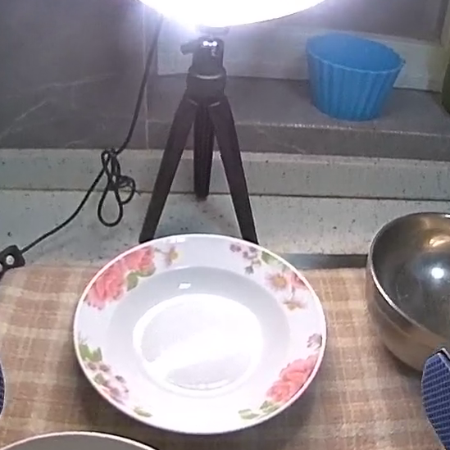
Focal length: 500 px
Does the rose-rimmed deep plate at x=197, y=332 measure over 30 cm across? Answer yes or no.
No

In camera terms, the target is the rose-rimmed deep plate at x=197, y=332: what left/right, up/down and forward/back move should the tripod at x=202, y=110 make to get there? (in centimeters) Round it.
left 0 / down 17 / back 4

